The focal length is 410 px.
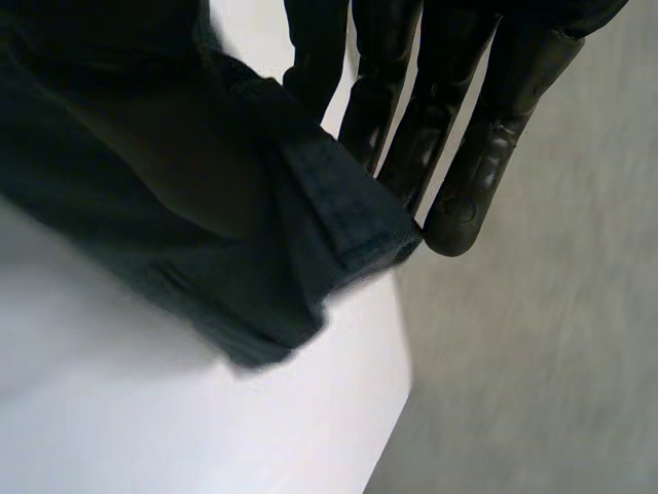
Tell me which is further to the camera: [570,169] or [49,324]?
[570,169]

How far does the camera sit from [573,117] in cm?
53.7

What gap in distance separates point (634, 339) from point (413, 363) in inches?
12.61

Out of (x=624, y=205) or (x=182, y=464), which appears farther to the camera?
(x=624, y=205)

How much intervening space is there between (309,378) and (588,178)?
45.1 cm

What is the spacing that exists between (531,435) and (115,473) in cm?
61.1

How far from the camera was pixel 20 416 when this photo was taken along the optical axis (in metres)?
0.225

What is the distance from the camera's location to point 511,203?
23.19 inches

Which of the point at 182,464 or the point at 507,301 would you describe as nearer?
the point at 182,464

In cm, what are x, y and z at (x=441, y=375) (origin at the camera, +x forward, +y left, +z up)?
(68.4, -19.7, -22.3)

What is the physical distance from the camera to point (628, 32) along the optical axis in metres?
0.496

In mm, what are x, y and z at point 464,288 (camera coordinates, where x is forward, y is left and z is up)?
(642, -220, -71)

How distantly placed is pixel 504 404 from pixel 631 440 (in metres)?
0.169

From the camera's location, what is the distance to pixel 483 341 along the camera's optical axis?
643 millimetres

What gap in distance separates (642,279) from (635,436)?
0.757 feet

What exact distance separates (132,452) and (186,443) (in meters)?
0.048

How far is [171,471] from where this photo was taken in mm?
310

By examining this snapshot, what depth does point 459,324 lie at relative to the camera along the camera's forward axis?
25.81 inches

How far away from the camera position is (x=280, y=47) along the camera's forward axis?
0.452 meters

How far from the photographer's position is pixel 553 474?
0.631m

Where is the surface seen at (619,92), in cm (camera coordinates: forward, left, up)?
(51.1, -37.5, 19.3)
